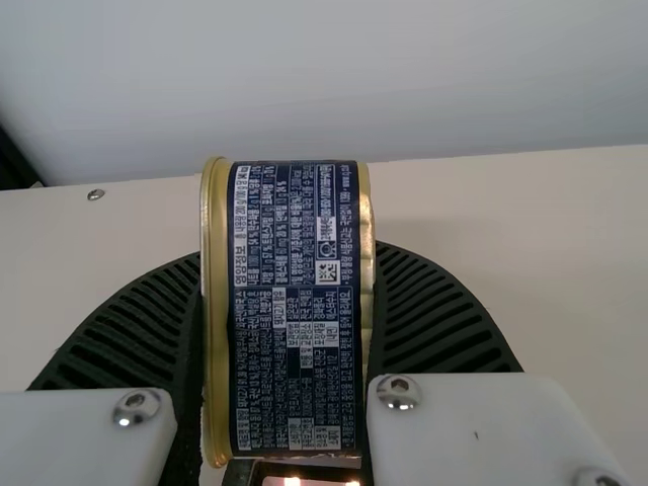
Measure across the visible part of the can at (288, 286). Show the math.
Actual size ≈ 7.7 cm
Endpoints: (288, 162), (288, 456)
Size in pixels = 456 - 162 = 294 px
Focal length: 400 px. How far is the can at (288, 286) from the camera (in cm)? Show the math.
Depth = focal length × actual size / size in pixels = 400 × 7.7 / 294 = 10.5 cm
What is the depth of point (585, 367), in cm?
15.0
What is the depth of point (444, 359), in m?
0.081
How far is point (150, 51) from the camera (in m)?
0.306
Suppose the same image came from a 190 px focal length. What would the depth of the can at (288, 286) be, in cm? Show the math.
Depth = focal length × actual size / size in pixels = 190 × 7.7 / 294 = 5.0 cm
